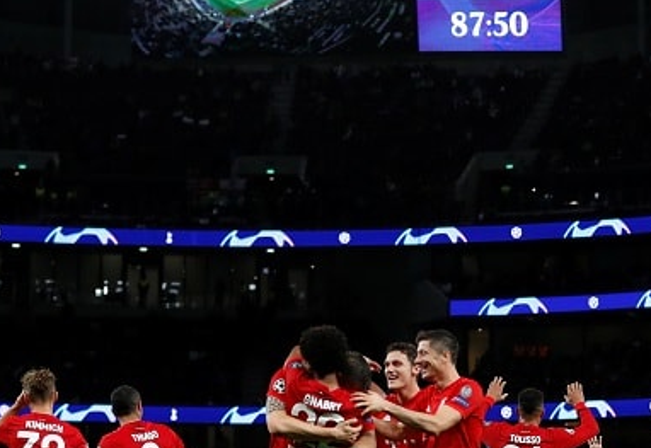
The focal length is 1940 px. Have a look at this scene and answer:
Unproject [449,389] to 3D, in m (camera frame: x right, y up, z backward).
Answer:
(1.02, -1.37, -16.00)

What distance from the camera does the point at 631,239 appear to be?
7369 centimetres

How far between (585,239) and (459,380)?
191ft

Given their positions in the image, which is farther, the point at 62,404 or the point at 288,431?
the point at 62,404

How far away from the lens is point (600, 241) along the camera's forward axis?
2987 inches

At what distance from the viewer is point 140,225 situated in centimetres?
7585

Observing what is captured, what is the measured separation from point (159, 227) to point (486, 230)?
12.7 meters

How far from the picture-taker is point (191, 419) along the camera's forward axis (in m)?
73.8

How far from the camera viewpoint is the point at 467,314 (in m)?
74.4

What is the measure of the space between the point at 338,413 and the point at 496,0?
208 ft

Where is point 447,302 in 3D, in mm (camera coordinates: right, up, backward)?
(4790, -3083, -76171)

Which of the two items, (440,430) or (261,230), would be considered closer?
(440,430)

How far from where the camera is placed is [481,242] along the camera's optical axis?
7416cm

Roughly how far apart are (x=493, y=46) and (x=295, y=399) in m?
63.0

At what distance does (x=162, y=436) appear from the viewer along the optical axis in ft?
62.4

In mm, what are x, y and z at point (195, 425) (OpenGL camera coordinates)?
(-5077, -7843, -75897)

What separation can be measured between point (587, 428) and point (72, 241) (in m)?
55.7

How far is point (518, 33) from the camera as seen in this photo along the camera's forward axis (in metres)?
77.3

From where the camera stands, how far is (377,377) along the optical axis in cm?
6132

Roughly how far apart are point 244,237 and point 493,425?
5537 cm
